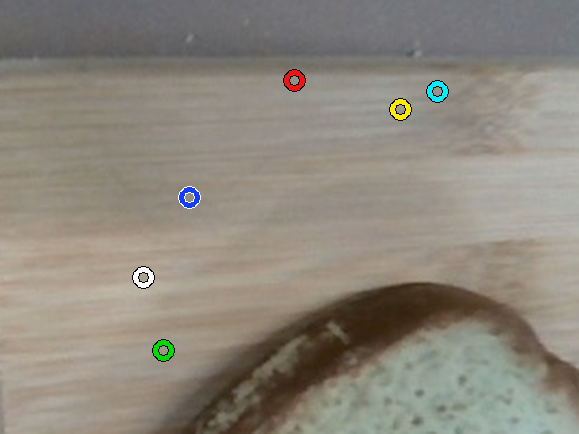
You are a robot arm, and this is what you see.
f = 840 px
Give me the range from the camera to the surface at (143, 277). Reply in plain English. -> Looks like 6.2 inches.
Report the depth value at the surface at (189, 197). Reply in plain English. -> Its depth is about 6.1 inches.
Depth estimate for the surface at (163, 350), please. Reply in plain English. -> Around 6.4 inches.
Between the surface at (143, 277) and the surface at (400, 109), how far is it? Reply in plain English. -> They're about 2.3 inches apart.
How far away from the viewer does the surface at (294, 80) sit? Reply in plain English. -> 6.2 inches or so.
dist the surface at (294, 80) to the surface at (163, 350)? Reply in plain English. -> approx 2.3 inches
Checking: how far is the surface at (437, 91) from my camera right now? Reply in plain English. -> Roughly 6.6 inches.
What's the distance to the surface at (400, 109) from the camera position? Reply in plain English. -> Maybe 6.5 inches.
